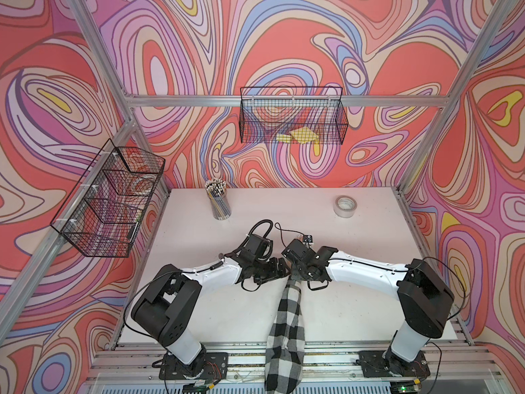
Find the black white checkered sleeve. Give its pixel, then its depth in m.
(284, 352), 0.729 m
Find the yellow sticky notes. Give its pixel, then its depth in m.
(303, 134), 0.926 m
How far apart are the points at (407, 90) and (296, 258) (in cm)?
75.9
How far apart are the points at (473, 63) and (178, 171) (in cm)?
120.5
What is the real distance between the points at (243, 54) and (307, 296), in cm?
86.2
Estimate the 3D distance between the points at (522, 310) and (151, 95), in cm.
133.5
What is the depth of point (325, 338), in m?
0.803
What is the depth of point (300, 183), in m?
1.249
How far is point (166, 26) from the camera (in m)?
0.758
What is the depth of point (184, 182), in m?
1.236
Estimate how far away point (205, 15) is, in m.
0.744
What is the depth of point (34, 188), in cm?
57.7
